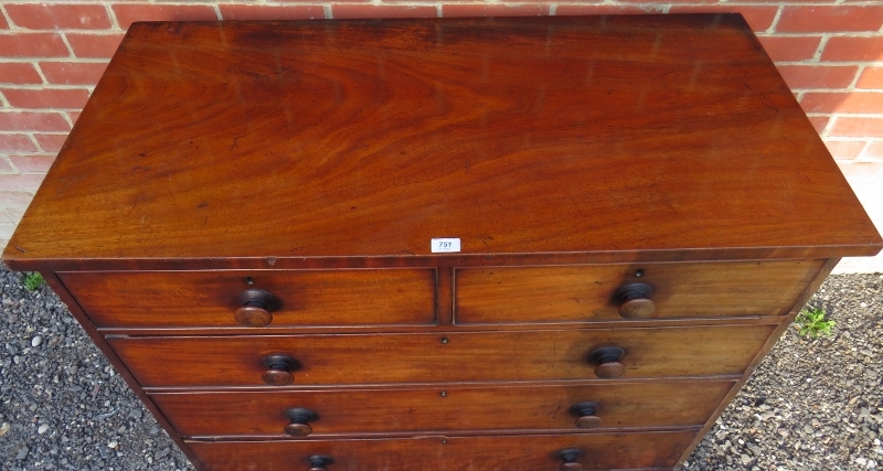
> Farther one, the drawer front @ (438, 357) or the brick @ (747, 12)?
brick
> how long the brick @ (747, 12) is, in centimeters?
20.7
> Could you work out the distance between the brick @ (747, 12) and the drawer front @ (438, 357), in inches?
36.3
